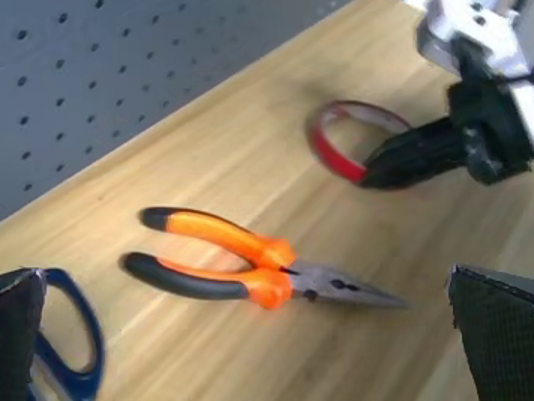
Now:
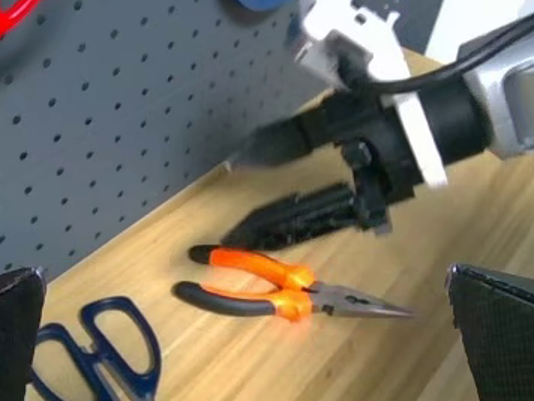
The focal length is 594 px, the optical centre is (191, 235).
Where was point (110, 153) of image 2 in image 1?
[49, 82]
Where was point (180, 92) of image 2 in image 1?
[144, 10]
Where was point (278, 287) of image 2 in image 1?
[251, 265]
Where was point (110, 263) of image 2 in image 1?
[41, 224]
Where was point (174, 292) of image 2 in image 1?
[123, 265]
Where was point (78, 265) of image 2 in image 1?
[1, 223]
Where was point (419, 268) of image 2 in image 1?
[410, 247]
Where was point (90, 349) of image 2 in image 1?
hidden
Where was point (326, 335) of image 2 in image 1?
[306, 326]
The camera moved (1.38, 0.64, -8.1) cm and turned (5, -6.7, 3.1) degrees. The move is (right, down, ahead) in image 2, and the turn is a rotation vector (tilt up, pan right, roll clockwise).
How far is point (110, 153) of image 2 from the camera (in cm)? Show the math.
Match in image 1: (49, 82)
Lens distortion: small
With the camera's turn undone = (49, 82) rotated by (-5, 6.7, -3.1) degrees = (116, 145)
Shift in y = 145 - 153 = -8 px, too small to triangulate
Estimated depth ≈ 39.1 cm
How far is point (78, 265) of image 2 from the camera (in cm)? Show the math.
Match in image 1: (1, 223)
Lens distortion: small
With the camera's turn undone = (1, 223) rotated by (-5, 6.7, -3.1) degrees = (76, 283)
Shift in y = 283 - 265 = 18 px
Pixels from centre = 283 - 235 = 48 px
Depth = (focal length * move down - pixels from centre * move ahead) / shift = (594 * 0.64 - 48 * (-8.1)) / 18 = (380.16 - (-388.8)) / 18 = 768.96 / 18 = 42.7 cm
